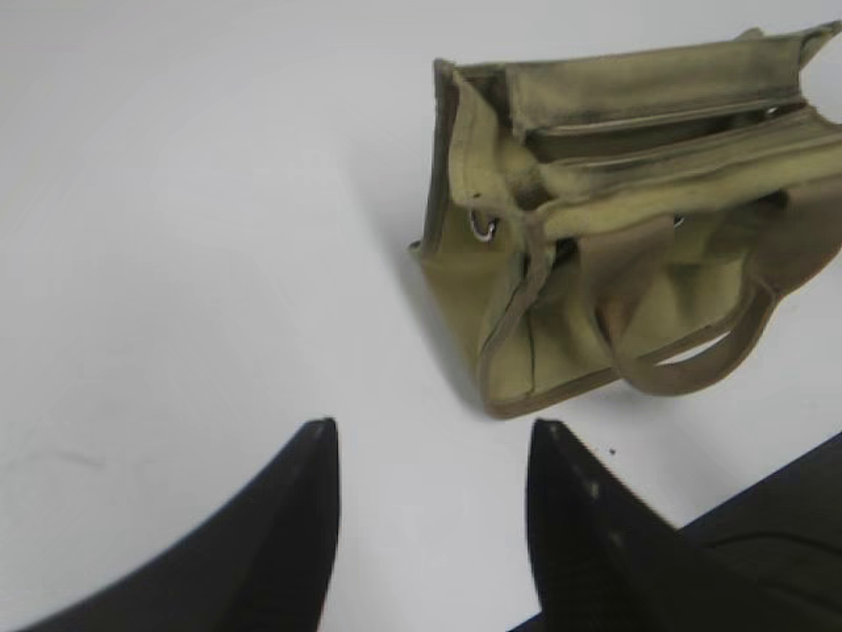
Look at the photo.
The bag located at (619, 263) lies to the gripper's right.
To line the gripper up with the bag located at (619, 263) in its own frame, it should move 3.6 in to the right and 0.8 in down.
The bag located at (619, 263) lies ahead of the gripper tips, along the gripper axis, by 7.7 in.
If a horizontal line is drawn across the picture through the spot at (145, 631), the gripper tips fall above it.
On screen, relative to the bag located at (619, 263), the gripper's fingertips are lower.
